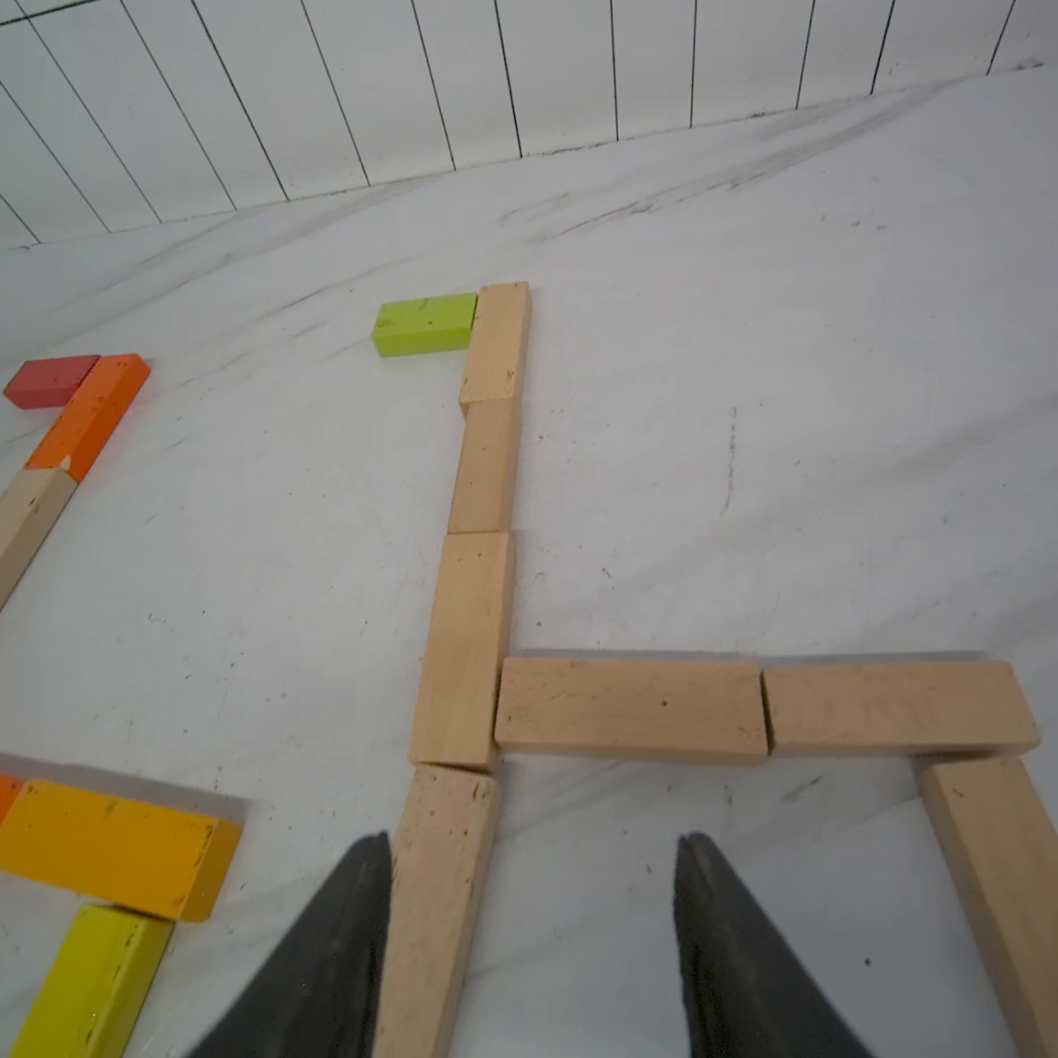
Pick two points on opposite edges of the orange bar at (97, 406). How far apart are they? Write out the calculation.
Real size ≈ 8.1 cm
Edges: (56, 467), (133, 355)
Size in the image = √((133 - 56)² + (467 - 355)²) = 136 px
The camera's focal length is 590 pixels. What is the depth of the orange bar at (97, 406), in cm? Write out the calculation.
Depth = focal length × real size / size in the image = 590 × 8.1 / 136 = 35.1 cm
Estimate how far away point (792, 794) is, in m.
0.192
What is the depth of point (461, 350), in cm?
34.1
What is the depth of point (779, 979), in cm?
6.5
